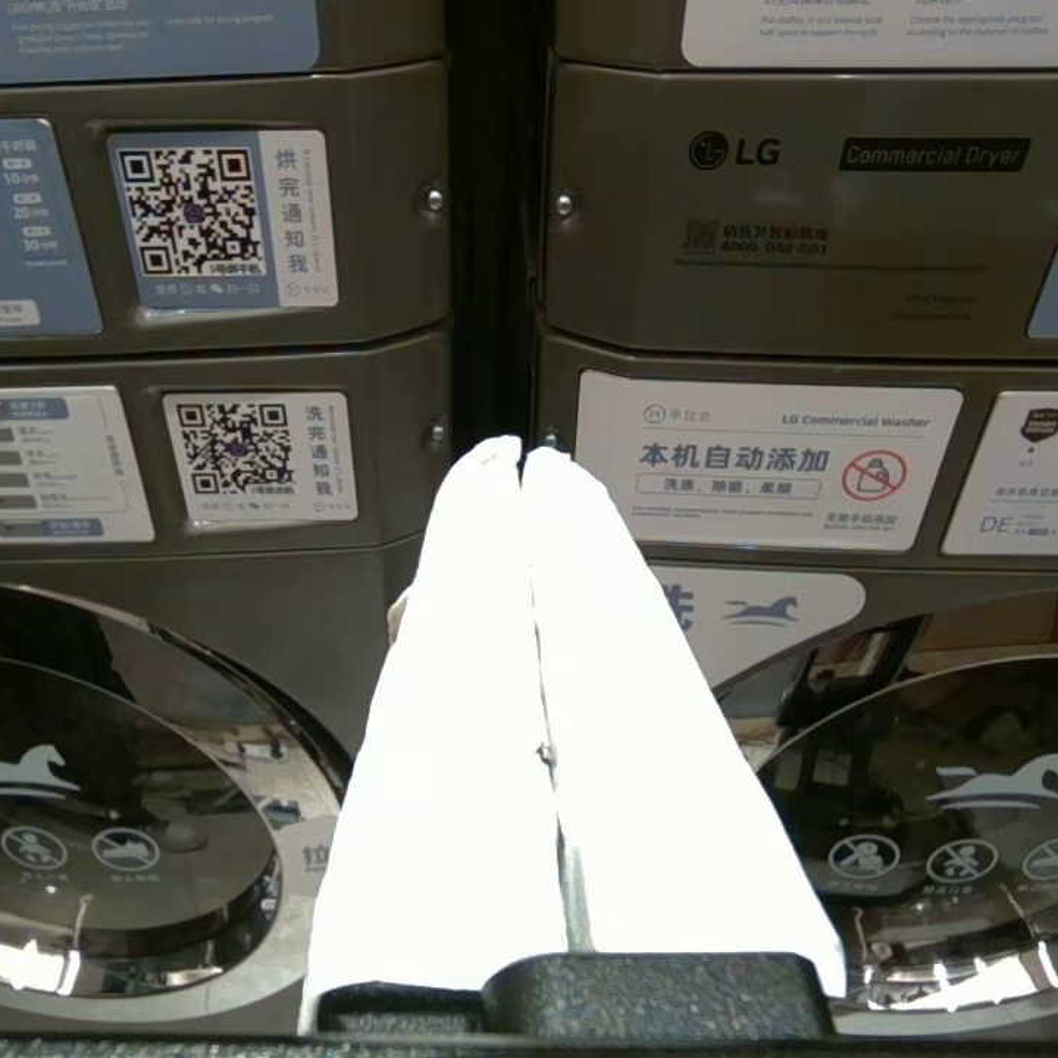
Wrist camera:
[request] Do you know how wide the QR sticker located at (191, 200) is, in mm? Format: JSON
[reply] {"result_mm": 64}
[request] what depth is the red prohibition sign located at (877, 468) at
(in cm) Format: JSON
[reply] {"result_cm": 52.9}
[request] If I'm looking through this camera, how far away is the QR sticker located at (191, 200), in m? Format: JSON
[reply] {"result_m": 0.463}
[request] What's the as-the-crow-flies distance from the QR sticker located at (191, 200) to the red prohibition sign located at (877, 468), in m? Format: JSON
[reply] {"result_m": 0.386}
